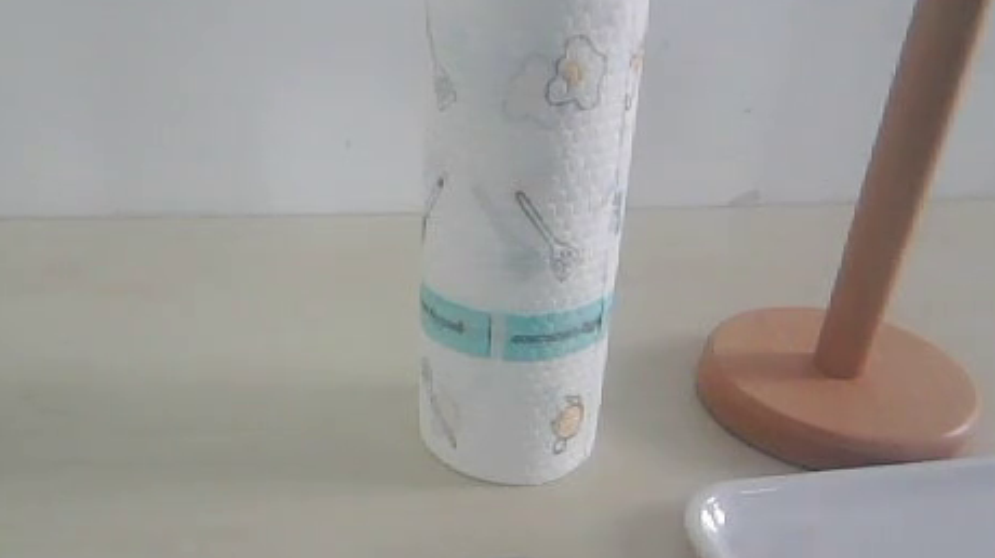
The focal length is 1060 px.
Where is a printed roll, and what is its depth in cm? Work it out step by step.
Position in the image: (528, 219)
Edge pixels: (425, 193), (623, 216)
Apparent span = √((623 − 425)² + (216 − 193)²) = 199 px
Actual span ≈ 7.6 cm
Distance = focal length × actual span ÷ apparent span = 1060 × 7.6 ÷ 199 = 40.5 cm
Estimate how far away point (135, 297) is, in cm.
56.5
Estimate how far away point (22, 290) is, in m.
0.565
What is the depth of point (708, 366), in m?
0.507
